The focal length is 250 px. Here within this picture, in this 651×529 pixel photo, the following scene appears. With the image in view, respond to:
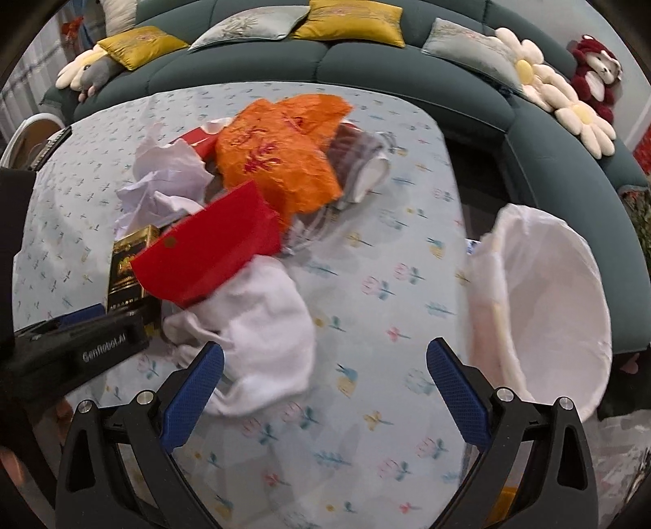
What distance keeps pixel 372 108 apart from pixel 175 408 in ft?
1.316

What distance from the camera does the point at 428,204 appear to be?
0.752ft

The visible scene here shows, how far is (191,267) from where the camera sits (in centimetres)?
13.2

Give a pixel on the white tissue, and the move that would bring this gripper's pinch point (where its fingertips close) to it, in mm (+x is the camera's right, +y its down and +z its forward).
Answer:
(265, 318), offset (-38, -10, 16)

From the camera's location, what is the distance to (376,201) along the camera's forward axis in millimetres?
226

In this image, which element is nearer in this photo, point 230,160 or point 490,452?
point 490,452

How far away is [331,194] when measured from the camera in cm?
16.7

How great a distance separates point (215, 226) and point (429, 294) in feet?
0.525

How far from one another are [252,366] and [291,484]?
0.088 m

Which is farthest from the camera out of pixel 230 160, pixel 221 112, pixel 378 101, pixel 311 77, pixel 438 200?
pixel 311 77

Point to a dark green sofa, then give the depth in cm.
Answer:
(366, 65), 58.0 cm

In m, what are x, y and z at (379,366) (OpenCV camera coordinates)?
(0.036, 0.063, 0.162)

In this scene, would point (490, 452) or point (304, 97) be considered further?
point (304, 97)

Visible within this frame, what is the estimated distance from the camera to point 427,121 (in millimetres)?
314

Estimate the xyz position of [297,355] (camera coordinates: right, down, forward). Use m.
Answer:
(-0.018, 0.049, 0.146)

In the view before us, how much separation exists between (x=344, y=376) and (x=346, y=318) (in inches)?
1.61

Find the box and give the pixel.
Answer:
[126, 259]

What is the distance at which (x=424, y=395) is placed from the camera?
0.503 ft

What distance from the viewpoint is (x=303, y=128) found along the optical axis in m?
0.187

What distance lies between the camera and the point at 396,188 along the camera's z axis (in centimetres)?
23.6

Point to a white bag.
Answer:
(549, 305)
